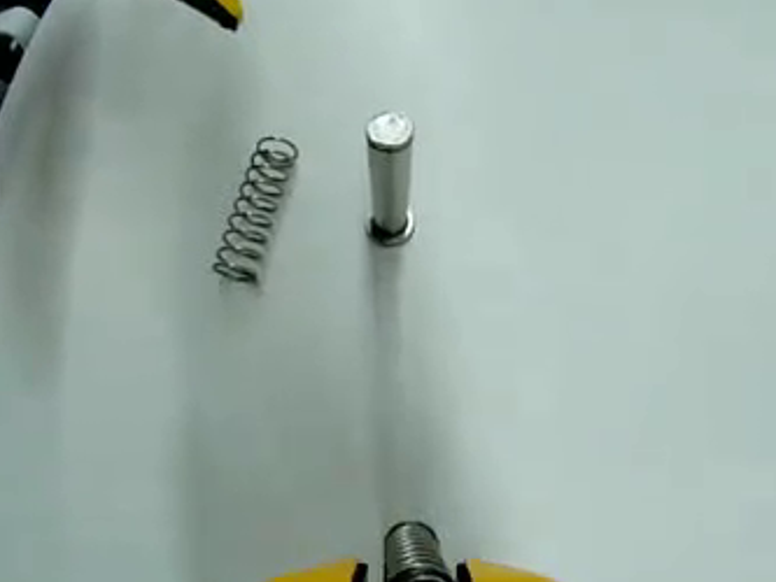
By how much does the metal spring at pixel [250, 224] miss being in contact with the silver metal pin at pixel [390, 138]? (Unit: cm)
3.4 cm.
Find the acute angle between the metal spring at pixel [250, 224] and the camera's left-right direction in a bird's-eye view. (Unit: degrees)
77°.
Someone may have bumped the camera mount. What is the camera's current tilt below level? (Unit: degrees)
73°.
